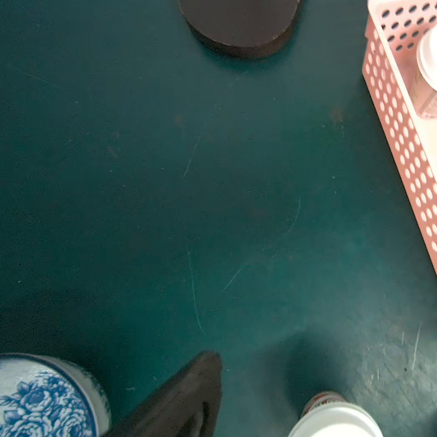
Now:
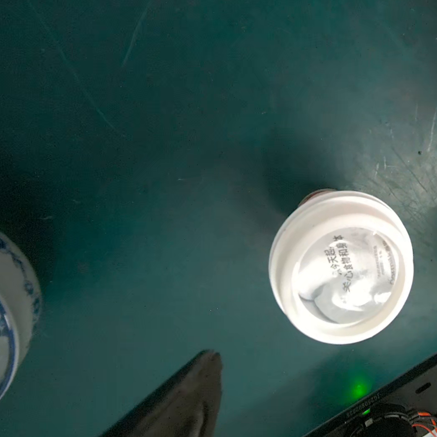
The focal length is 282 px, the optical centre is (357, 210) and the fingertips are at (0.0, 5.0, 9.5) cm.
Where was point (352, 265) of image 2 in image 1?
out of view
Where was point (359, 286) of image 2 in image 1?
out of view
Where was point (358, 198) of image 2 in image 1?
[351, 411]
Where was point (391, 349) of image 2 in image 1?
out of view
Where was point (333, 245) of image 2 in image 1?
out of view
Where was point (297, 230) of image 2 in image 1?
[306, 432]
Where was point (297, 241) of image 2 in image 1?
out of view
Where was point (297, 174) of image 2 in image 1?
[311, 376]
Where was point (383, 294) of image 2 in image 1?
out of view
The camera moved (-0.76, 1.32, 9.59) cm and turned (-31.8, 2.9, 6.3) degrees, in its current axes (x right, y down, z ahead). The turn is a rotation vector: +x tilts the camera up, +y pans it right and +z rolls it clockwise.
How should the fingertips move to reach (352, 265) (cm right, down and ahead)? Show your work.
In image 1: out of view, so can't triangulate
Depth by eye: about 13.0 cm
Right of the camera = (x - centre x) * depth / focal length = (352 - 357) * 13.0 / 282 = -0.2 cm
Down from the camera = (y - centre y) * depth / focal length = (265 - 210) * 13.0 / 282 = 2.5 cm
From the fingertips = (right, down, depth) - fingertips = (-0.2, 2.5, 13.0) - (0.0, 5.0, 9.5) = (-0.2, -2.5, 3.5) cm
Between the fingers? no
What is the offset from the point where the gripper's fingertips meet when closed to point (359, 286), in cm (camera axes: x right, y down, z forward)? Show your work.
In image 1: out of view, so can't triangulate
Depth by eye: about 13.4 cm
Right of the camera: about 0.1 cm
Down from the camera: about 3.4 cm
From the fingertips = (right, down, depth) - fingertips = (0.1, 3.4, 13.4) - (0.0, 5.0, 9.5) = (0.1, -1.6, 3.9) cm
Between the fingers? no
